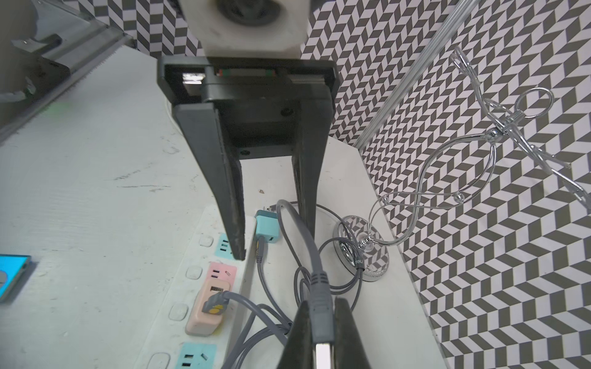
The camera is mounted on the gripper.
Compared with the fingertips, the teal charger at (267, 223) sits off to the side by 74 millimetres to the left.
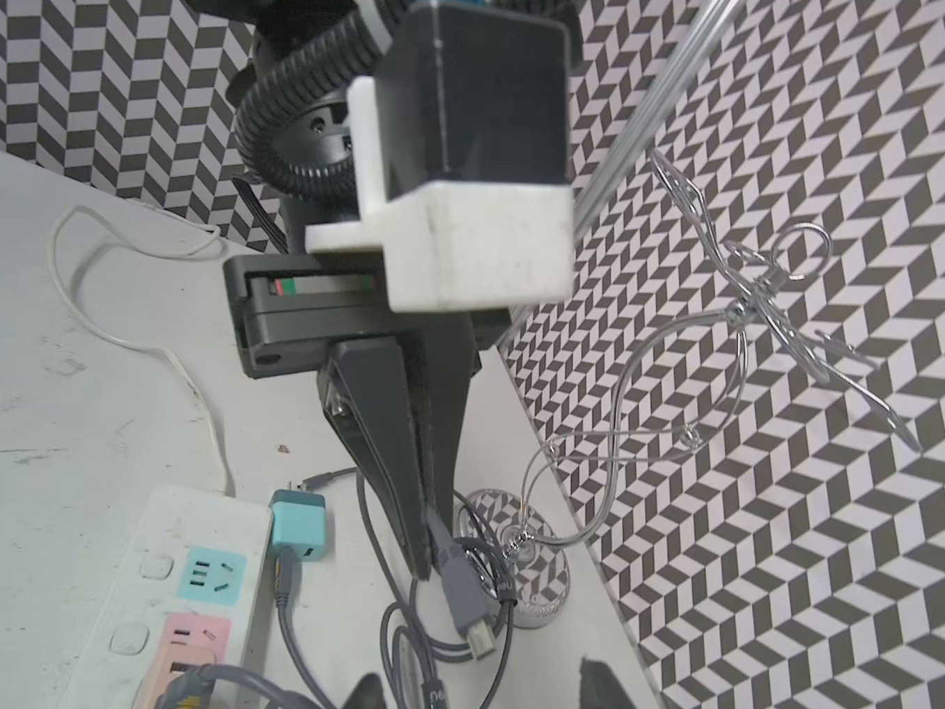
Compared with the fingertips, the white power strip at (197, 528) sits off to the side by 177 millimetres to the left.
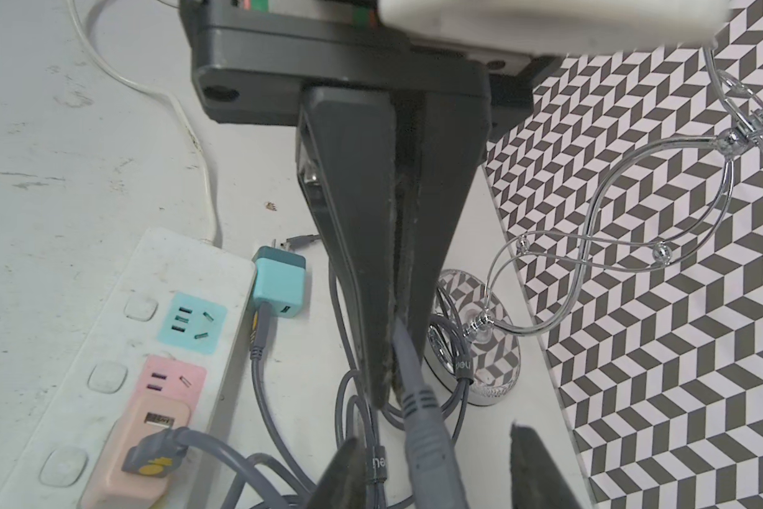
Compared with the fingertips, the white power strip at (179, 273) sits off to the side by 167 millimetres to the left.
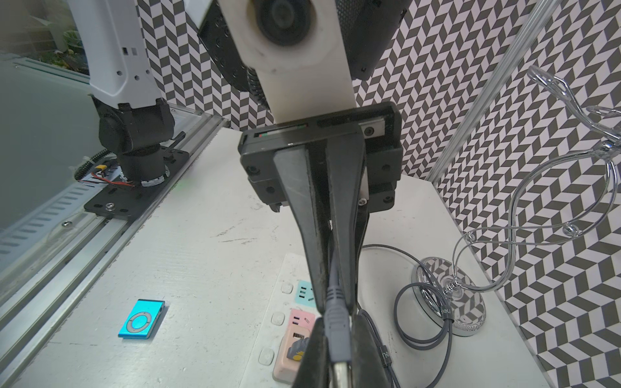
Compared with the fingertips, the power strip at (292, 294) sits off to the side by 51 millimetres to the left.
